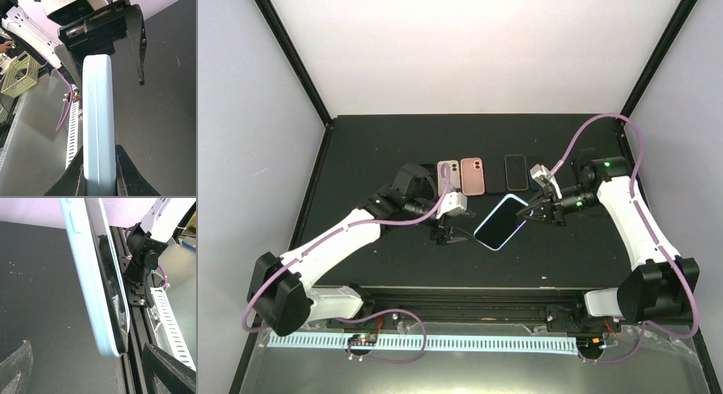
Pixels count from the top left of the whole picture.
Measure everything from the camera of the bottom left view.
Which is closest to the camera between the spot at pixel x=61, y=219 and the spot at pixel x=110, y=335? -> spot at pixel x=110, y=335
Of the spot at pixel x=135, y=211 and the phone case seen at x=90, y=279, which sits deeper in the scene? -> spot at pixel x=135, y=211
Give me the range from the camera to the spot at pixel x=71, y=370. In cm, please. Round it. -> 29
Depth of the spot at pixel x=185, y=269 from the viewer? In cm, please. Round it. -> 57
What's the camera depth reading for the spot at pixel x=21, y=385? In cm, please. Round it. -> 8
